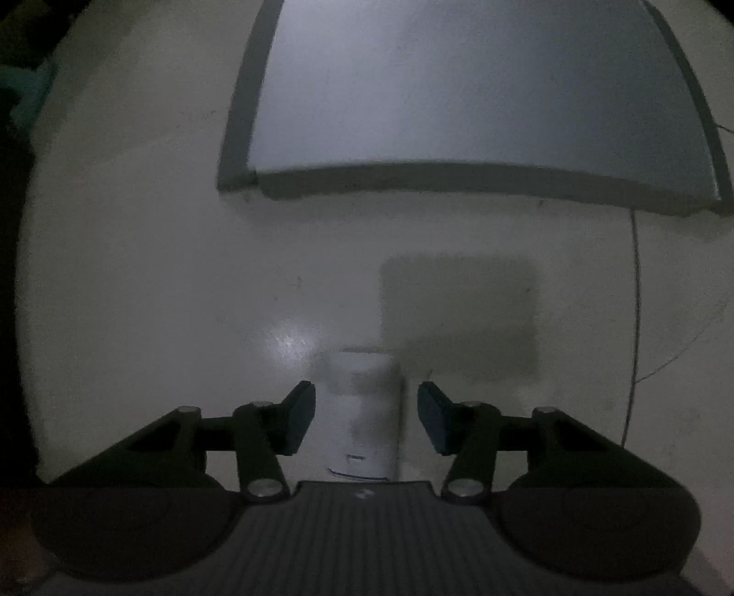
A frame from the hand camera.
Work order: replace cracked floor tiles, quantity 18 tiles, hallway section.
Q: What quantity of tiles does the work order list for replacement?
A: The work order lists 18 tiles.
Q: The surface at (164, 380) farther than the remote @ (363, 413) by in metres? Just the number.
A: 0.036
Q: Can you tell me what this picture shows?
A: It's a dim view past a dark gripper of a small white oblong object on a pale floor, with a large flat grey object beyond it.
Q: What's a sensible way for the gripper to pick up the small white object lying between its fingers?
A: Close the fingers gently on its two long sides and lift it straight up.
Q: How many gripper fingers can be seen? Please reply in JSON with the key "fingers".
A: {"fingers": 2}
